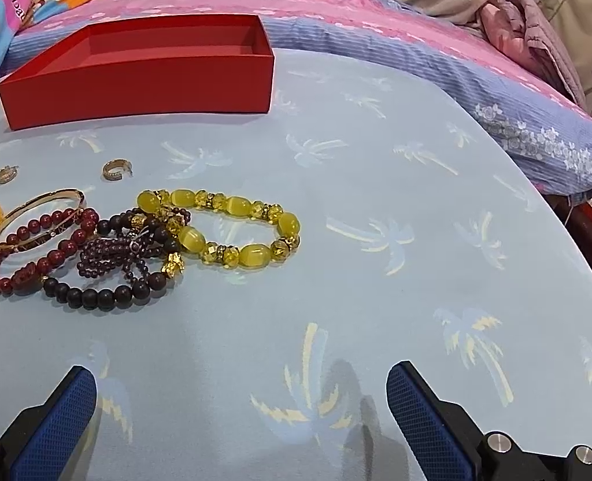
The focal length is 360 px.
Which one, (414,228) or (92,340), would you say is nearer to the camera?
(92,340)

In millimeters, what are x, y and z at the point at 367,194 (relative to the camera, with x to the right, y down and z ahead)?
(45, -29, 219)

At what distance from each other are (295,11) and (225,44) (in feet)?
0.72

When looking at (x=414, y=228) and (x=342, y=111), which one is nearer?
(x=414, y=228)

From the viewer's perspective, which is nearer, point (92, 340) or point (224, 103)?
point (92, 340)

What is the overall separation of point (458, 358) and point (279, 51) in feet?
1.42

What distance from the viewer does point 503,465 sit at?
2.28 inches

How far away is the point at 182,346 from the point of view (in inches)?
5.16

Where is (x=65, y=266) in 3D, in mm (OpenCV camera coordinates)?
(-112, 11, 149)

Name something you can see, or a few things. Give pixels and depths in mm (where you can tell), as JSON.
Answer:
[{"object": "red open box", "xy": [137, 84], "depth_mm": 242}, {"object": "yellow stone bracelet", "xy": [230, 225]}]

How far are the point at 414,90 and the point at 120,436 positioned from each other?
445 mm

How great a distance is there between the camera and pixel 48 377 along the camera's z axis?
10.9cm

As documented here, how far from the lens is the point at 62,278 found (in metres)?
0.14

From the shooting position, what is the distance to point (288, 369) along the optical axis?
131 mm

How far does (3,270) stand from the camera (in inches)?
5.50

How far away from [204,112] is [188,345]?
205mm

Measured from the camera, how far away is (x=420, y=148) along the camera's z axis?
0.28 m

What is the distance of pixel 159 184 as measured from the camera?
20.0 cm
